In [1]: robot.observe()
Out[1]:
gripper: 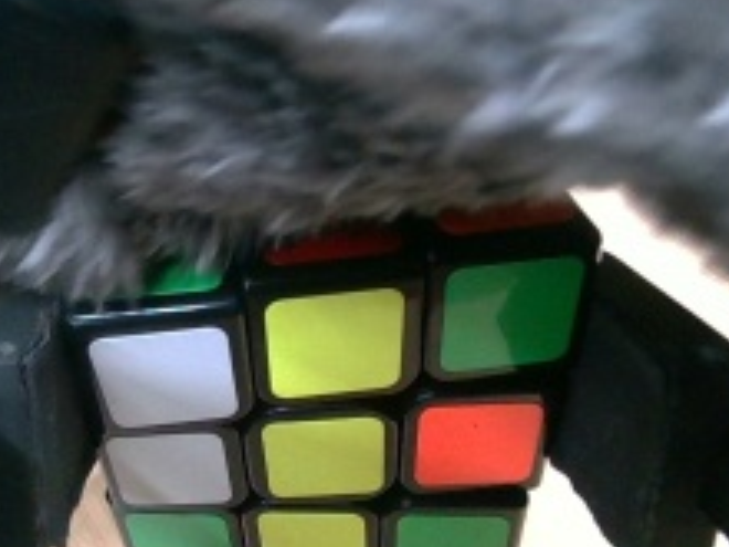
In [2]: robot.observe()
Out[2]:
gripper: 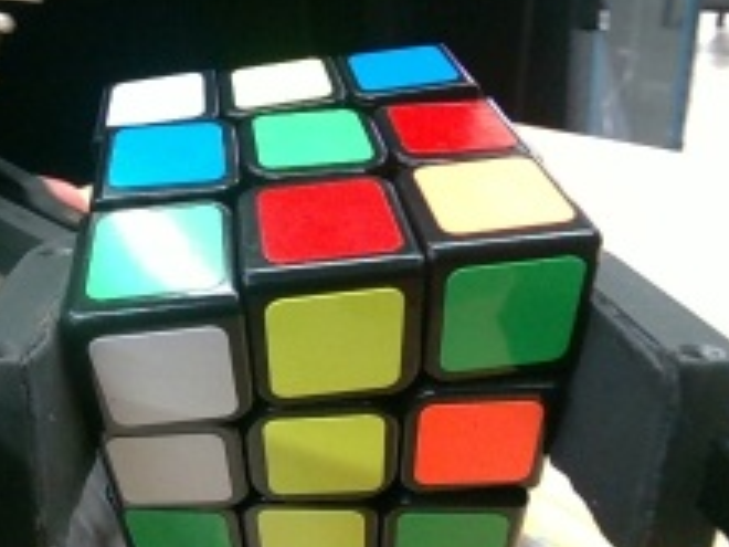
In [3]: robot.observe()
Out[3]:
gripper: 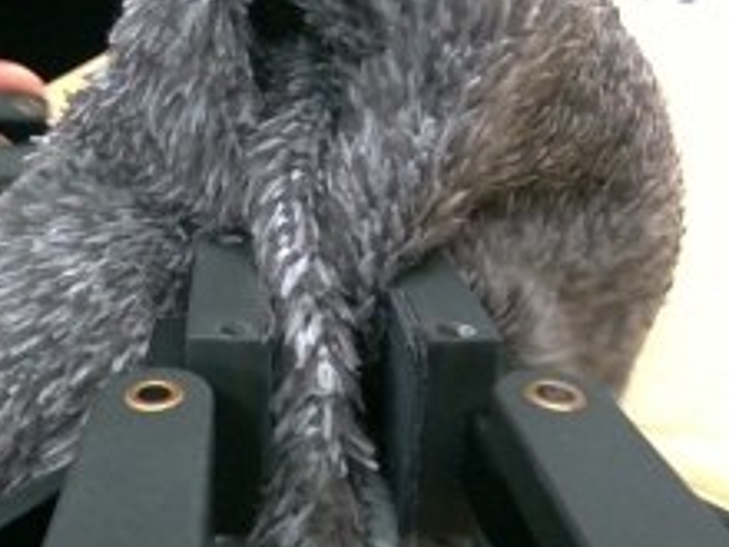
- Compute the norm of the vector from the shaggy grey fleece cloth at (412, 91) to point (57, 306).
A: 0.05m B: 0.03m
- A
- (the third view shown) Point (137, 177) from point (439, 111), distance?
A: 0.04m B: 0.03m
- A
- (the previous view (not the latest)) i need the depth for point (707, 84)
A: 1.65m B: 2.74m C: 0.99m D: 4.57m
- B
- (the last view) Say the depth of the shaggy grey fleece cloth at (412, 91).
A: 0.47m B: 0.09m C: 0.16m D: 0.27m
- B
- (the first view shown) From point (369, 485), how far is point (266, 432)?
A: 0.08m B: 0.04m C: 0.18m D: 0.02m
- D
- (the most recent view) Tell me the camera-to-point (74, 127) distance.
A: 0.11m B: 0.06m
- A
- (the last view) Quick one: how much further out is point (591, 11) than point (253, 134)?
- 0.03m
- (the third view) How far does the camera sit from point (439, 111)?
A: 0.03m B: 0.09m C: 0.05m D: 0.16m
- B
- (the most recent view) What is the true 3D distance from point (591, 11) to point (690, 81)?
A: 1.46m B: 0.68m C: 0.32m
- C
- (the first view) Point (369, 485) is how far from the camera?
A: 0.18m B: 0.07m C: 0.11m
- C
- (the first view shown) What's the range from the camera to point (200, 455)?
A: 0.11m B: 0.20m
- A
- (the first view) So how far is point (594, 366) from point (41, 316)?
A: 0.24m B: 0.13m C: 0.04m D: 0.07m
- D
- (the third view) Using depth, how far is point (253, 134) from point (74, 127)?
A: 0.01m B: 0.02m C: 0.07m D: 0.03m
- D
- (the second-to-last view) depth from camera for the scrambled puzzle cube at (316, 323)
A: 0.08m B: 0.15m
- A
